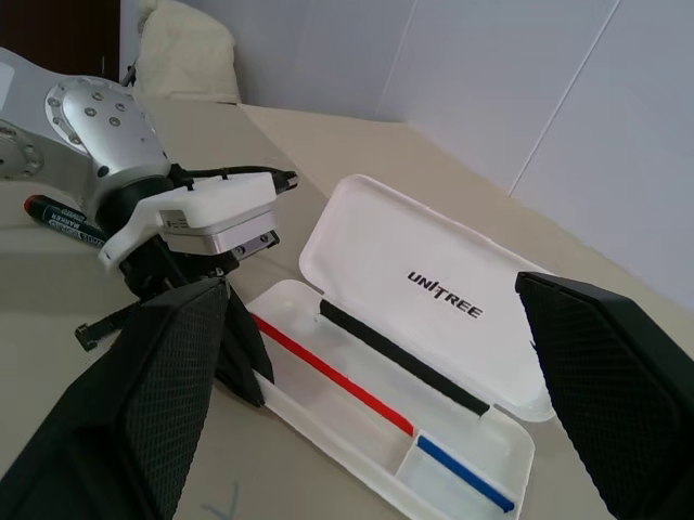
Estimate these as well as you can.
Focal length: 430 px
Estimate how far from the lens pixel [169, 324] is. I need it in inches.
2.8 in
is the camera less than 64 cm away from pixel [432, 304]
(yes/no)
yes
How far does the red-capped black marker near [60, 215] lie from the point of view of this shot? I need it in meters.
0.323 m
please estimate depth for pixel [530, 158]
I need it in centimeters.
75.9 cm
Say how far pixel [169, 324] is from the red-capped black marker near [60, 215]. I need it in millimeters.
315 mm
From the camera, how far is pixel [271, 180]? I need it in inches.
8.4 in
